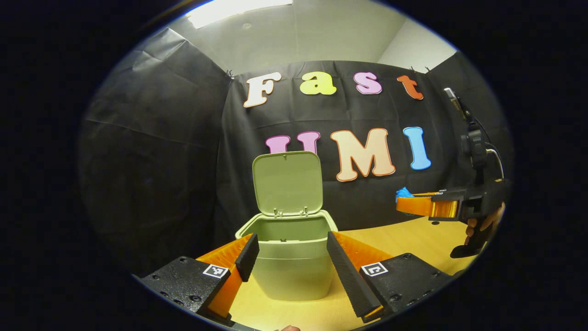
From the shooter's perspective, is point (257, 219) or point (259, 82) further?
point (259, 82)

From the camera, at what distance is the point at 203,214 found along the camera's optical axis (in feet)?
2.08

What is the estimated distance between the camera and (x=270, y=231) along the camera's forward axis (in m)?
0.41

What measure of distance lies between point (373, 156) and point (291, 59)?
0.99 meters

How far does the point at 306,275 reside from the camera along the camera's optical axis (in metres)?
0.22

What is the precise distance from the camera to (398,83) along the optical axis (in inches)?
25.69

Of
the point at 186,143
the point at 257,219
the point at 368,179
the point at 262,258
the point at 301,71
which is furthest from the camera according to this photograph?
the point at 301,71

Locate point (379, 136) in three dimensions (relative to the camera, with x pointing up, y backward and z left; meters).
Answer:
(0.195, -0.690, -0.473)

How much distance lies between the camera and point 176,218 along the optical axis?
0.44 m

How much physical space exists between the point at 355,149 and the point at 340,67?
2.220 feet

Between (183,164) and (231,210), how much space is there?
0.46 meters

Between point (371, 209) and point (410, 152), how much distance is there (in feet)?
1.42

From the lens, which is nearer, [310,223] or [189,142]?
[310,223]

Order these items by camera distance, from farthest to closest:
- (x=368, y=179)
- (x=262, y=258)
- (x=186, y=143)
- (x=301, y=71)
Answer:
1. (x=301, y=71)
2. (x=368, y=179)
3. (x=186, y=143)
4. (x=262, y=258)

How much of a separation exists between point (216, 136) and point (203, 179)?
1.005ft

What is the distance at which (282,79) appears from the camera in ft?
2.64

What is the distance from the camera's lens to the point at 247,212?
0.83 metres

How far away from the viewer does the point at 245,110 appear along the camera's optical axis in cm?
84.7

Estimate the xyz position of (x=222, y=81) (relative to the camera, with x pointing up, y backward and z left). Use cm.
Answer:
(67.2, -75.5, 48.5)

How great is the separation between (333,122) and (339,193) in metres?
0.43

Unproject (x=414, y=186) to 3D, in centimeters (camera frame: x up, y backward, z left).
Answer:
(-12.5, -62.5, -69.2)

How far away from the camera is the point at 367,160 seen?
0.70m

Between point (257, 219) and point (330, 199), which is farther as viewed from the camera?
point (330, 199)
